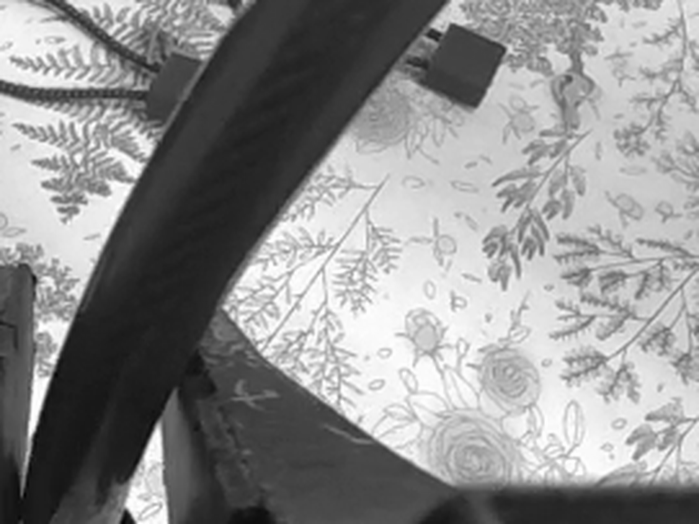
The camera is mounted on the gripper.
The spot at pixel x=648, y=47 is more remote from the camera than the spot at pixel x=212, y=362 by 20.3 in.
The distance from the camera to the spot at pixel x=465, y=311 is 19.9 in.
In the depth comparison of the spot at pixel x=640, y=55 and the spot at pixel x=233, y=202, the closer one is the spot at pixel x=233, y=202.
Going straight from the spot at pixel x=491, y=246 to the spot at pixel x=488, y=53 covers 3.9 in.
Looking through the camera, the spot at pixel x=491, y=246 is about 20.8 in away.
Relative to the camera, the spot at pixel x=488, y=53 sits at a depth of 22.0 in.
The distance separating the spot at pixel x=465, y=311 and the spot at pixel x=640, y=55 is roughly 7.9 in.
